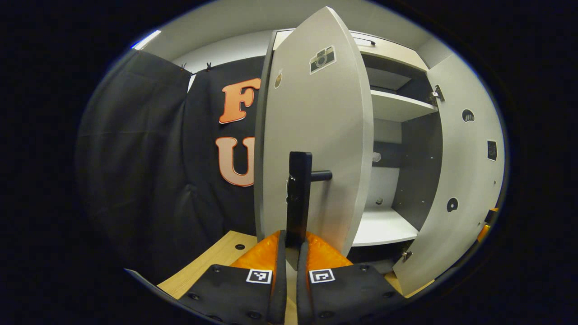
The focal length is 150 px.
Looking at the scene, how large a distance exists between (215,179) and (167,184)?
0.335 metres

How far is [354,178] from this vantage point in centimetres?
10.4

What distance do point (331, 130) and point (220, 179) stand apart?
844 mm

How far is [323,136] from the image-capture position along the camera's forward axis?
134mm

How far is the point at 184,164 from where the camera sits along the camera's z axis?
0.731 metres

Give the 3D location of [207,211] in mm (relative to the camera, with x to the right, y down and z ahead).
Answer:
(-564, 371, 831)

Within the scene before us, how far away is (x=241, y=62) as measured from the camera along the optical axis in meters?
0.705

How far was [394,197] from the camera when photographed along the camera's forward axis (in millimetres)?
511

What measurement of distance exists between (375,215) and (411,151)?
0.317 metres

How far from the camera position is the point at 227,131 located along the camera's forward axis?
0.734 metres

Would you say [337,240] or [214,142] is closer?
[337,240]

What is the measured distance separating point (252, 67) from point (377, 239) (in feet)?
3.696

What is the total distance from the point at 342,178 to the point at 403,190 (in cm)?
54.6

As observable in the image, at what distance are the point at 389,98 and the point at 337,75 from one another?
0.286 meters

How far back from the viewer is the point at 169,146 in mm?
642

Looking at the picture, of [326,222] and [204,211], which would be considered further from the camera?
[204,211]

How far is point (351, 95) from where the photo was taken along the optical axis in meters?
0.098

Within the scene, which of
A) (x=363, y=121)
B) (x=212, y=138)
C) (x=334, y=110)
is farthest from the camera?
(x=212, y=138)

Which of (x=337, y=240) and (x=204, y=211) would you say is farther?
(x=204, y=211)

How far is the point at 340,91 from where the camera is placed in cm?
10.9

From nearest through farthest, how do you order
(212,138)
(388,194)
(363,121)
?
1. (363,121)
2. (388,194)
3. (212,138)

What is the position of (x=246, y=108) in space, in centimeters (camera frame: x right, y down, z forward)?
(-23.0, -34.1, 70.5)

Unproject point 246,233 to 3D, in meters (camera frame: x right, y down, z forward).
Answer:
(-0.297, 0.548, 0.871)
